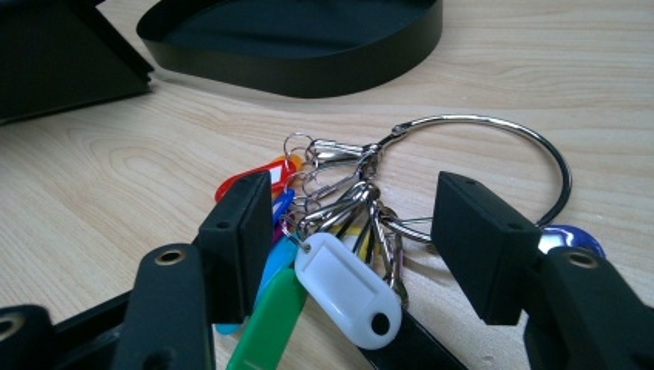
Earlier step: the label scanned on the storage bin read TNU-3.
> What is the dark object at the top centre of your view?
A black tray with rounded ends
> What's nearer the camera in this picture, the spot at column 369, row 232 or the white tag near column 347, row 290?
The white tag near column 347, row 290.
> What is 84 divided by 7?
12
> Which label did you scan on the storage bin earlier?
TNU-3
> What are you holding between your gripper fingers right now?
Nothing is gripped; the fingers are open around a bunch of keyrings and tags.
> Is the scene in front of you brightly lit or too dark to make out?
Well lit
